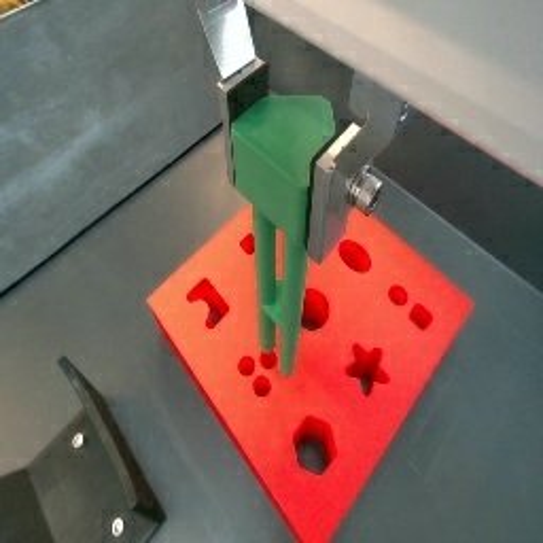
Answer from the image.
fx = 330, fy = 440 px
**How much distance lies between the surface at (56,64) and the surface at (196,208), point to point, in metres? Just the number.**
0.220

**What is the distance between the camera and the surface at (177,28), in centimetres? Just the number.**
48.4

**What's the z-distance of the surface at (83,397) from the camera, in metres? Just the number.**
0.273

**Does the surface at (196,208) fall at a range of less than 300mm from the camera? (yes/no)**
no

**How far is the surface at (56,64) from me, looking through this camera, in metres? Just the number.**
0.415

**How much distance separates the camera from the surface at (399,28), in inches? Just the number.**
2.8

